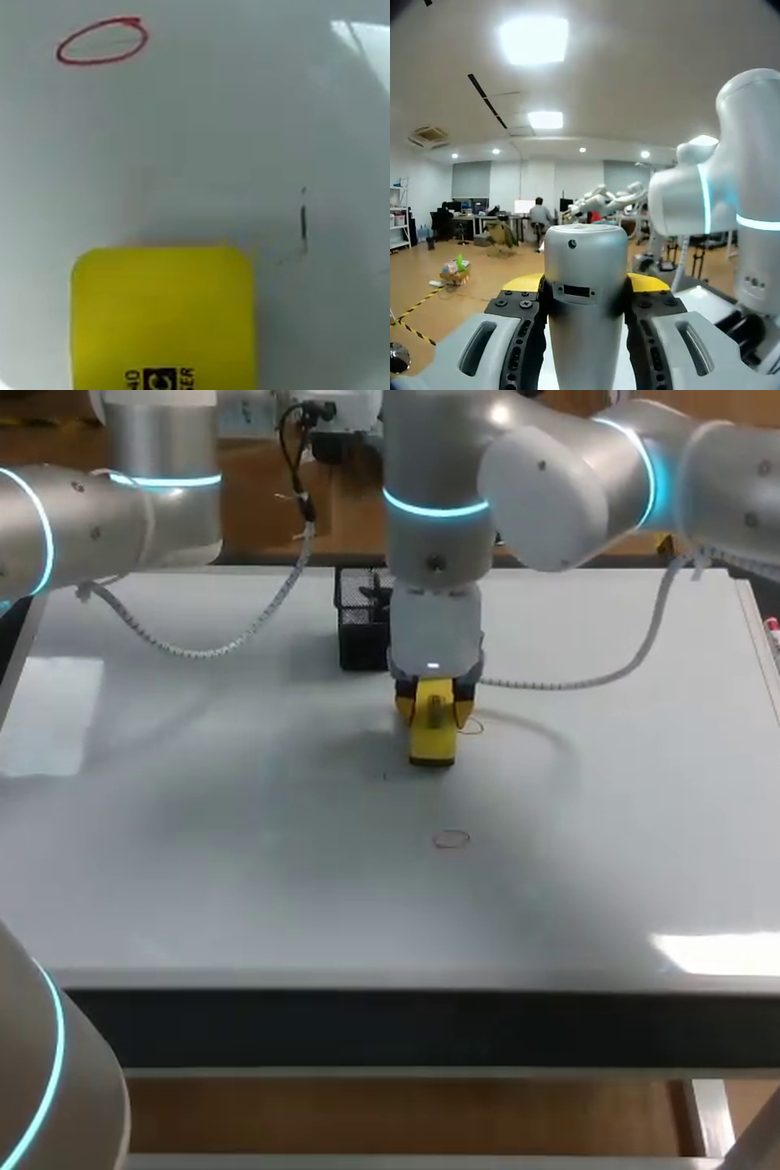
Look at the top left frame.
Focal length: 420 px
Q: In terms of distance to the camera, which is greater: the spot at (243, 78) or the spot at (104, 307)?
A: the spot at (243, 78)
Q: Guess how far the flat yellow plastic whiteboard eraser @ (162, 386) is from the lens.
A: 9.1 centimeters
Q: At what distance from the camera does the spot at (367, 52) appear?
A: 16.7 centimeters
